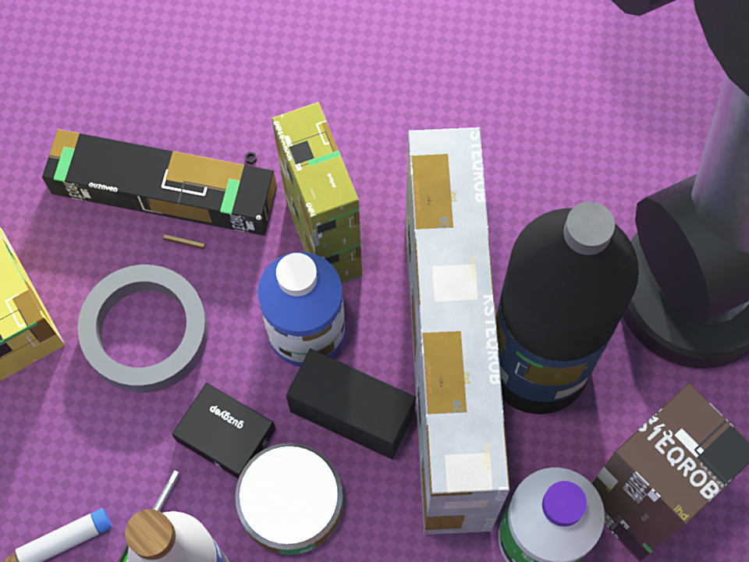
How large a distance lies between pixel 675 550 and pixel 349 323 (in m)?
0.326

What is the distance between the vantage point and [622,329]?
3.767ft

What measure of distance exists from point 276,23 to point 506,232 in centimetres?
29.4

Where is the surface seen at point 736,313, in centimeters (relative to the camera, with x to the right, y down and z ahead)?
(29.5, 2.6, 110.0)

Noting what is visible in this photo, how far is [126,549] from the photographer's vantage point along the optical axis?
107.4 centimetres

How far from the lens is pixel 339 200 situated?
3.310ft

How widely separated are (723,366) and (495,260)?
0.212m

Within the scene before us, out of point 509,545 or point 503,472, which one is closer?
point 503,472

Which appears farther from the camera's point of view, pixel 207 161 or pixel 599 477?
pixel 207 161

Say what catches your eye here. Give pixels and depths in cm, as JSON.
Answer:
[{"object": "bottle", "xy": [562, 304], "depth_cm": 89.2}]

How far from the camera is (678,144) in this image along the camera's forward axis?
1206mm

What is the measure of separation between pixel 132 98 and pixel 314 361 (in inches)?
12.67

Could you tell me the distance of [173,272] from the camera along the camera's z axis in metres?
1.143

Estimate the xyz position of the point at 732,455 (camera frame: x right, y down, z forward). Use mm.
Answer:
(247, 120, 930)

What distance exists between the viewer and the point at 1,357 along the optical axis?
1.095m

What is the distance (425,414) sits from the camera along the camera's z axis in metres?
0.957

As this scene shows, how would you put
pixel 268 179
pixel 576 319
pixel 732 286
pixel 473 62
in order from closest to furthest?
pixel 576 319 < pixel 732 286 < pixel 268 179 < pixel 473 62

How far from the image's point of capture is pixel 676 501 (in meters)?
0.920
